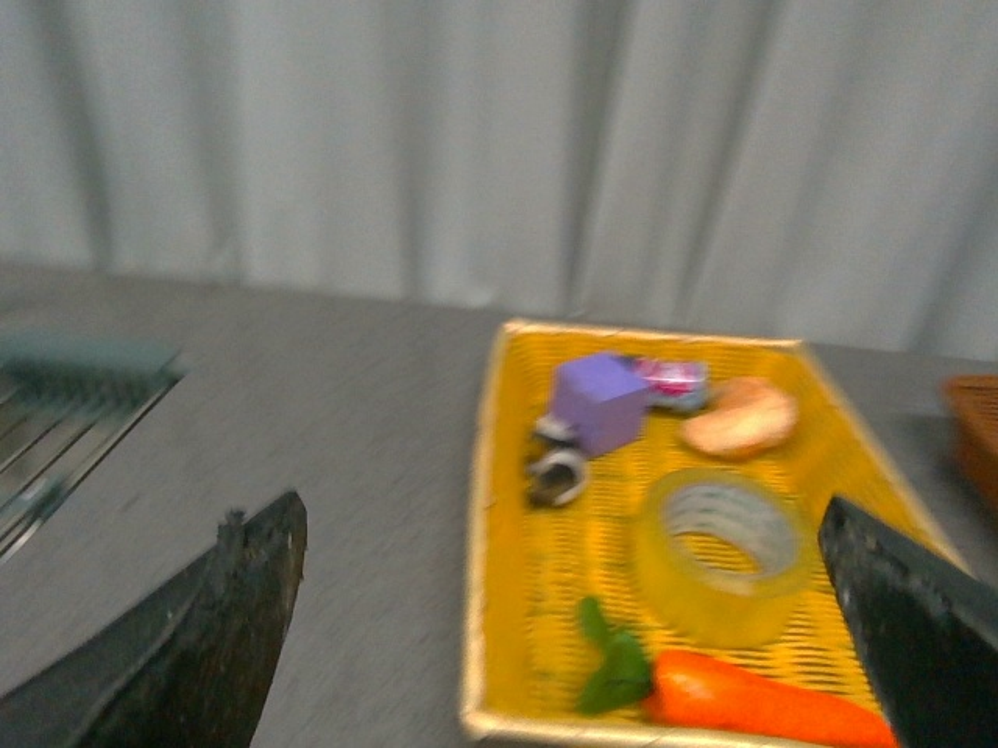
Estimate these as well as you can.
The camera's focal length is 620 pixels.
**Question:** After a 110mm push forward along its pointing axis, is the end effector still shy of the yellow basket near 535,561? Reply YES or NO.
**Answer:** YES

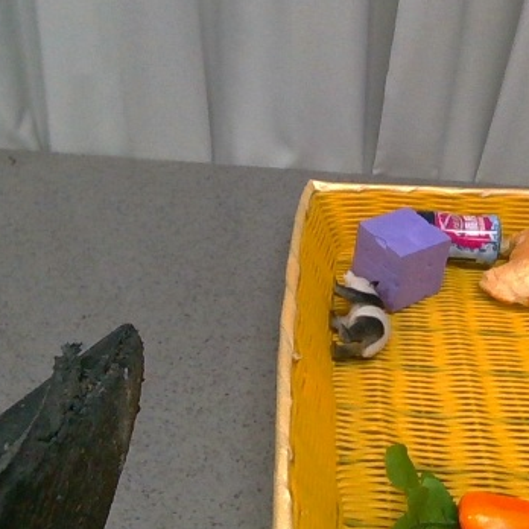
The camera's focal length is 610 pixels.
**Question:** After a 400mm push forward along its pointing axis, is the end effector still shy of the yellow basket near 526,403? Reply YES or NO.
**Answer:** NO

